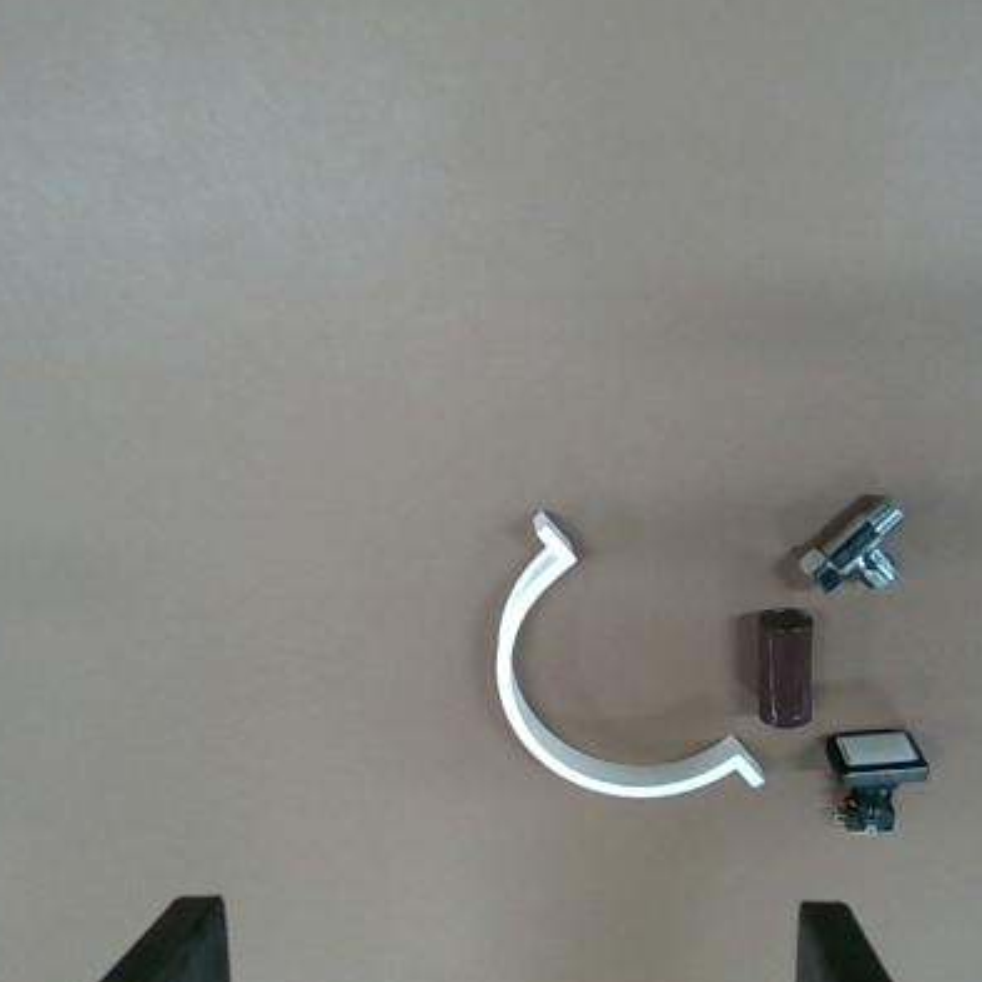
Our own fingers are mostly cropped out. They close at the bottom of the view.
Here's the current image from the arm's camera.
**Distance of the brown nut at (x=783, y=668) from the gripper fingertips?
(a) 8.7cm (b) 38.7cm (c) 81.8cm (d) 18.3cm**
(b) 38.7cm

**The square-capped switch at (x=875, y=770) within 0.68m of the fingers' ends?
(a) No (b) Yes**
(b) Yes

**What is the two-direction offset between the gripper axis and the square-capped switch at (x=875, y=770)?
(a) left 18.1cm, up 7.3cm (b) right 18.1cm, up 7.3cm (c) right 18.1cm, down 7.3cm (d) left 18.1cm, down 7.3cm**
(c) right 18.1cm, down 7.3cm

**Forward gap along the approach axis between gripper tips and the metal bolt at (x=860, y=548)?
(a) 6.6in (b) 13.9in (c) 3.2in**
(b) 13.9in

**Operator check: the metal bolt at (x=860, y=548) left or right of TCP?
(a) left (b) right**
(b) right

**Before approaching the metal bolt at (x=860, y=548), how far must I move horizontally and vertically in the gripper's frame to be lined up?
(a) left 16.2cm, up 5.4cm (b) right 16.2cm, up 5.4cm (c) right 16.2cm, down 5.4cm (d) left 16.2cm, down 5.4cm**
(b) right 16.2cm, up 5.4cm

